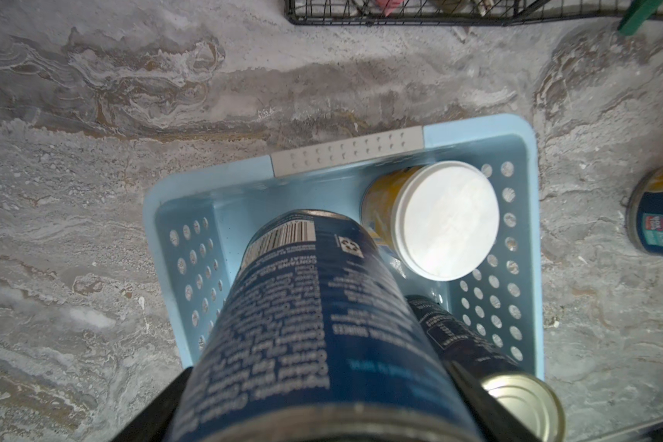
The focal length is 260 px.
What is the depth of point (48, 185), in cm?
18.9
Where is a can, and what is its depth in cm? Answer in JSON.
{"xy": [318, 364], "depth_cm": 4.8}
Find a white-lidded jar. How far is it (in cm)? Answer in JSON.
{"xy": [432, 210], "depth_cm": 14.5}
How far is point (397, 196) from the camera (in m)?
0.15
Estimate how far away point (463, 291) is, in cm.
21.9
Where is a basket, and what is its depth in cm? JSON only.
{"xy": [238, 207], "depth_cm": 20.7}
